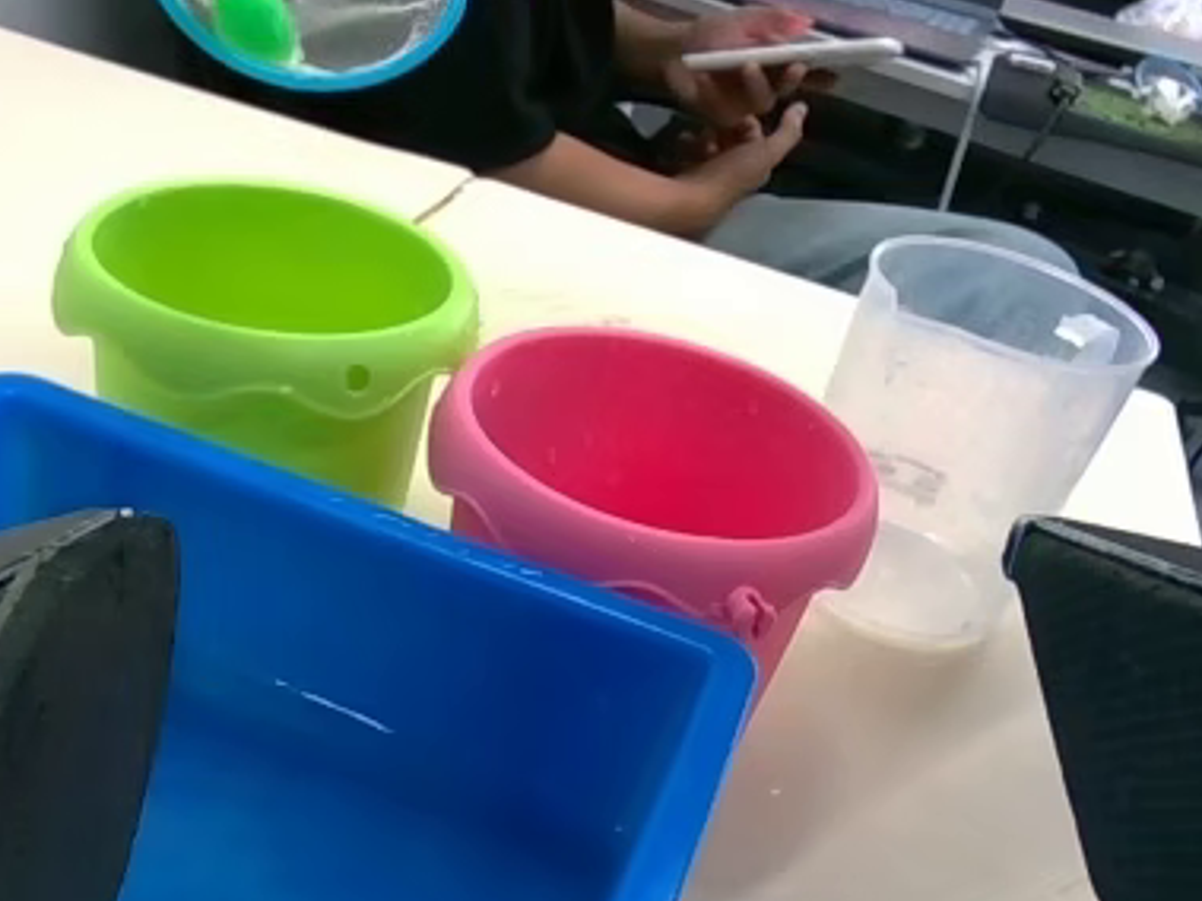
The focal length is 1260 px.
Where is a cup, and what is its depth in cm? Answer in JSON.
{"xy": [981, 410], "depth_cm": 39.7}
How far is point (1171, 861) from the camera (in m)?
0.077
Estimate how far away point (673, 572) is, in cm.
28.8
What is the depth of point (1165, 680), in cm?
7.7
